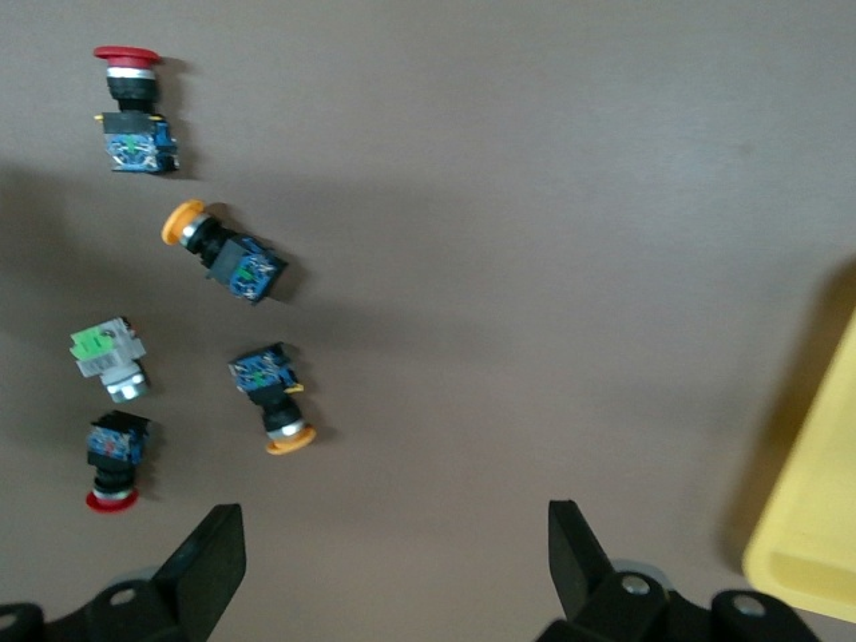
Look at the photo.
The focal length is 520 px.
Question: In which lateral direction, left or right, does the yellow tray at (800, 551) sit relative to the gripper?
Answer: right

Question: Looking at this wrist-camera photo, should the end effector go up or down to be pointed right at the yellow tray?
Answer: down

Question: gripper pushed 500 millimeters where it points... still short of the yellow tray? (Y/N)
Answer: N

